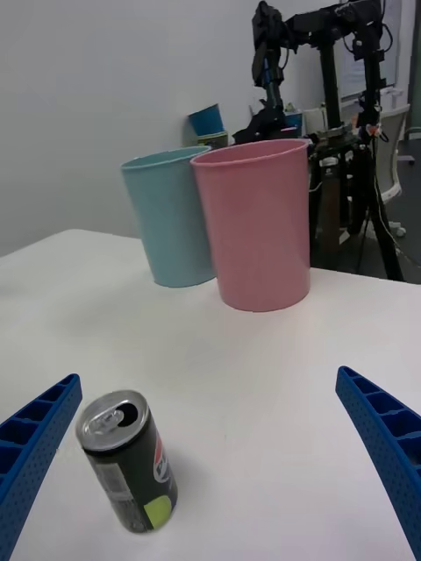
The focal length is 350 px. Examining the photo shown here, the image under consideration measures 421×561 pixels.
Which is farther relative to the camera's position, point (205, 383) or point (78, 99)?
point (78, 99)

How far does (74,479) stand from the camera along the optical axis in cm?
32.1

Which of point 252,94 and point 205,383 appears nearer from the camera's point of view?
point 205,383

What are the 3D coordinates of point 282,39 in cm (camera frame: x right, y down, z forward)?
(16.3, -52.2, 72.9)

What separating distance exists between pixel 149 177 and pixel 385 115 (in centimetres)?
193.2

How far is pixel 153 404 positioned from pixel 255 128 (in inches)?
24.13

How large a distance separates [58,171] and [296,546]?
1680 millimetres

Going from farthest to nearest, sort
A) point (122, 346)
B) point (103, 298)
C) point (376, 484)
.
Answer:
point (103, 298) > point (122, 346) > point (376, 484)

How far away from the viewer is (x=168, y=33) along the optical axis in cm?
188.7

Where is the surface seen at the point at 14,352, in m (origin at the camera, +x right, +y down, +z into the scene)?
(-0.300, 0.109, 0.534)

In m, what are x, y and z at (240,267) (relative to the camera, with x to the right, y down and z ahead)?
(0.048, -0.022, 0.494)

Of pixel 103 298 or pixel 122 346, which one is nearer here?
pixel 122 346

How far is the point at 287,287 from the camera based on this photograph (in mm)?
502

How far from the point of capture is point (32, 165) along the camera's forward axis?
1486mm

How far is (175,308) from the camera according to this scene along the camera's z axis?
569mm

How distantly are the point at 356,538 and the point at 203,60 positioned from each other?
96.71 inches

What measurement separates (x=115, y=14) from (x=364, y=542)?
6.906ft

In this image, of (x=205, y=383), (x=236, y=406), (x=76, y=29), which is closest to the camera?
(x=236, y=406)

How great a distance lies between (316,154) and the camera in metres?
0.89

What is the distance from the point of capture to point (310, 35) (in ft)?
2.48

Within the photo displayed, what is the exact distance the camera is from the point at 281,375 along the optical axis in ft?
1.30

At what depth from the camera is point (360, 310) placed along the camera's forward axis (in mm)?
478

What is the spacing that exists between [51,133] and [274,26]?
3.811 feet
